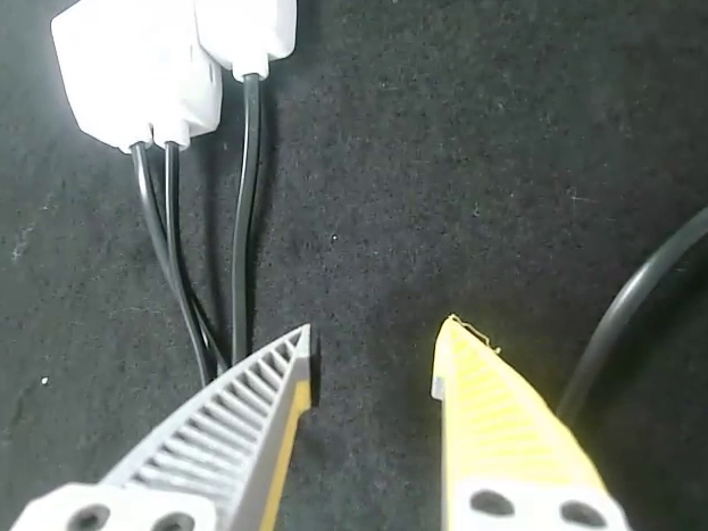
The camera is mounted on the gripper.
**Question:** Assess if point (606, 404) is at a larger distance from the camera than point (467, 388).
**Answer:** yes

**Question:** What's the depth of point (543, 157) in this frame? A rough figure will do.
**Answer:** about 145 mm

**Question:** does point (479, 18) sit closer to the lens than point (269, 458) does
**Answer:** no

